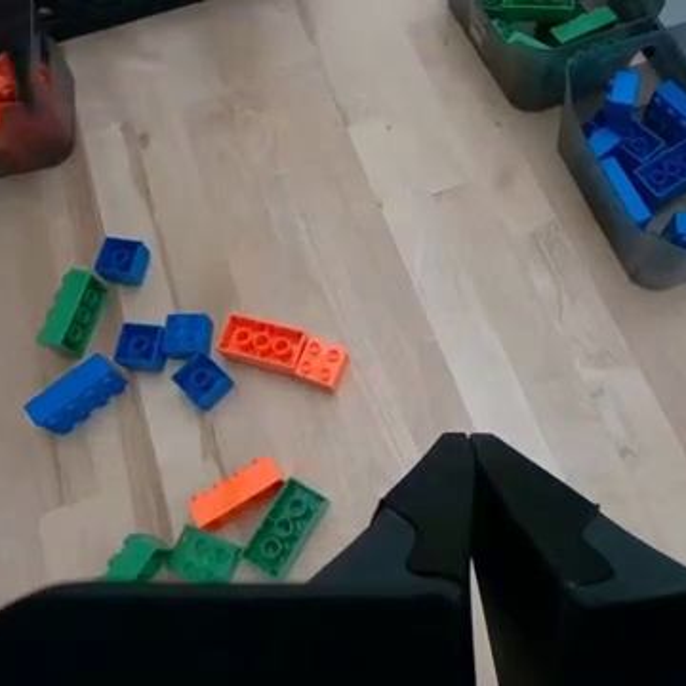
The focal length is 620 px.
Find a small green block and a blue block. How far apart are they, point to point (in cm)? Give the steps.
Small green block: pixel (206, 555), depth ≈ 42.6 cm
Blue block: pixel (92, 382), depth ≈ 45.8 cm
Gap across the image ≈ 15.2 cm
Depth gap = 45.8 - 42.6 = 3.2 cm
Distance = sqrt(gap across the image^2 + depth gap^2) = sqrt(15.2^2 + 3.2^2) = 15.5 cm
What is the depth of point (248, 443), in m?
0.471
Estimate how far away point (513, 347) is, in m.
0.497
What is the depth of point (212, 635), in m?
0.035
